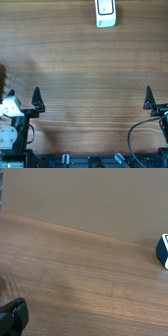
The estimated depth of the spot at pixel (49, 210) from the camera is 23in.
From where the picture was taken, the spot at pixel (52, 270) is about 15in away.
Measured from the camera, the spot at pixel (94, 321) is 11in away.
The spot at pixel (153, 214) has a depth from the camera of 22in.
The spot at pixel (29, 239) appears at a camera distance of 19in.
